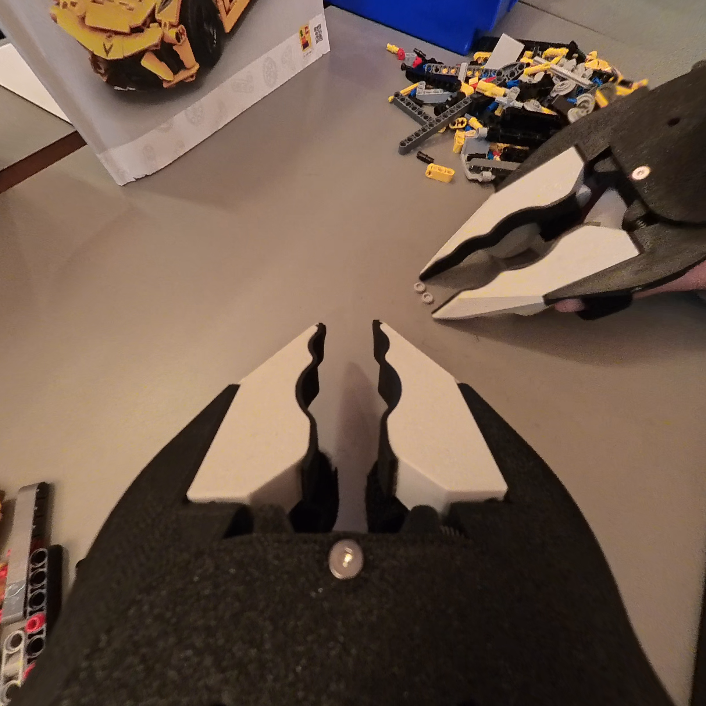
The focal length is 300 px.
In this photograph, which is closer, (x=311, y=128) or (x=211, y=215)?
(x=211, y=215)

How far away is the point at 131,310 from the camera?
0.189 m

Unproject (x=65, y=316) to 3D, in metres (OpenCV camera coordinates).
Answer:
(-0.178, -0.022, 0.184)

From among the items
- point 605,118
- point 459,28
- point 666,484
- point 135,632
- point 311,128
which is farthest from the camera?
point 459,28

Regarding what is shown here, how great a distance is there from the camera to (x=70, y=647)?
0.142 ft

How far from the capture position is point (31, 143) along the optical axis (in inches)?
9.31

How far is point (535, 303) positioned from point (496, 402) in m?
0.063

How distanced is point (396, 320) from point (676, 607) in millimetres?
207

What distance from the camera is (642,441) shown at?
0.181 m

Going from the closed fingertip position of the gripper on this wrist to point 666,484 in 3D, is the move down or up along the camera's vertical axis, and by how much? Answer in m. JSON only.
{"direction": "down", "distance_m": 0.091}

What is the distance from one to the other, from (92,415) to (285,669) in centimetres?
18.3

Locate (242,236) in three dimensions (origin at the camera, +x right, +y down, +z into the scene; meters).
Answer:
(-0.081, -0.086, 0.218)

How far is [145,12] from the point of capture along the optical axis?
0.604 feet

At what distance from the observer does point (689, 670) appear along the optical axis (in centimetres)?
13.9

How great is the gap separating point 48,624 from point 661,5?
909 millimetres

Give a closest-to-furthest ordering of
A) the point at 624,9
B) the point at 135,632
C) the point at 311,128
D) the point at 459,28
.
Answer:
the point at 135,632 → the point at 311,128 → the point at 459,28 → the point at 624,9

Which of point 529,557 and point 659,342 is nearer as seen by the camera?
point 529,557

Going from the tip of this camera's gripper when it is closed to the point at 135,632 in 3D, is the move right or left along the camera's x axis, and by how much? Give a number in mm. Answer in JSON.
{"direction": "left", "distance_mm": 31}

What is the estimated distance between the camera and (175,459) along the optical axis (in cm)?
7.0

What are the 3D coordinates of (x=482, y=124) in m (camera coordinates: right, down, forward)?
(0.116, -0.205, 0.267)

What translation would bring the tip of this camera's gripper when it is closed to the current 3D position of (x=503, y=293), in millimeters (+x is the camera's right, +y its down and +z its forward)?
(84, -19, 14)

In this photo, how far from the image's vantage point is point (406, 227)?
0.234 meters

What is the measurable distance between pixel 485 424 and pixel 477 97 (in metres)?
0.319

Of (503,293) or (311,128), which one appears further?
(311,128)

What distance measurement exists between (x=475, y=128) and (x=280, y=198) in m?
0.190

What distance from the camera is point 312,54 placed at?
0.307 metres

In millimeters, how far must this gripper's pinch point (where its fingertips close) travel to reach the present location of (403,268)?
89
